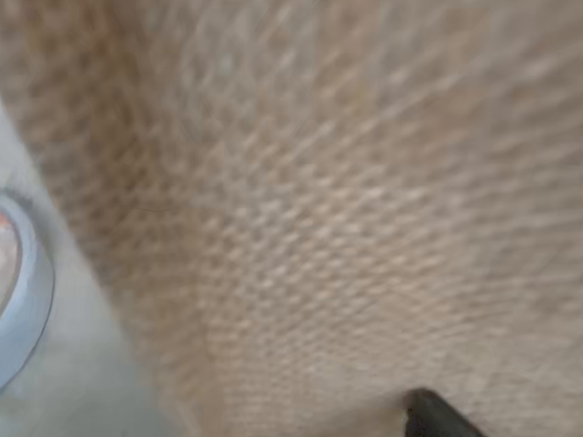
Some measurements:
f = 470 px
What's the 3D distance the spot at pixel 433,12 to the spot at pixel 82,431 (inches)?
7 inches.
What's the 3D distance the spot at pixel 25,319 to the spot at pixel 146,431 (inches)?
2 inches.
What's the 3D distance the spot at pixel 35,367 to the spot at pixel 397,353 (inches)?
6 inches.
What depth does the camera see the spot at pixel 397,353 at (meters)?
0.09 meters.
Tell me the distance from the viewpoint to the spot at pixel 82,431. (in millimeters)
160 millimeters.
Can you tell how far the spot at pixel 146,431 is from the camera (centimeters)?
16 centimeters.
